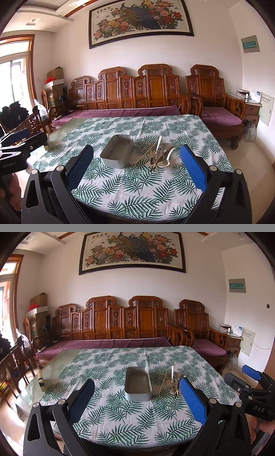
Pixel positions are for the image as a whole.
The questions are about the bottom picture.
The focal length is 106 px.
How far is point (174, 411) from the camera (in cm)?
37.5
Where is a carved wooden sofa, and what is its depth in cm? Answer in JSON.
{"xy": [120, 325], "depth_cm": 155.9}
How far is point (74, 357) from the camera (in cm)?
79.7
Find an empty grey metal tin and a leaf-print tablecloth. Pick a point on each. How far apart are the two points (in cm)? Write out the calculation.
Empty grey metal tin: pixel (138, 384), depth ≈ 53.9 cm
Leaf-print tablecloth: pixel (120, 414), depth ≈ 36.8 cm
Difference across the image ≈ 10.9 cm
Depth difference = 53.9 − 36.8 = 17.1 cm
Straight-line distance = √(difference across the image² + depth difference²) = √(10.9² + 17.1²) = 20.3 cm
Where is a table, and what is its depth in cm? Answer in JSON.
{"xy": [51, 370], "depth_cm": 60.8}
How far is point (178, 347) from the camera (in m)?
0.983
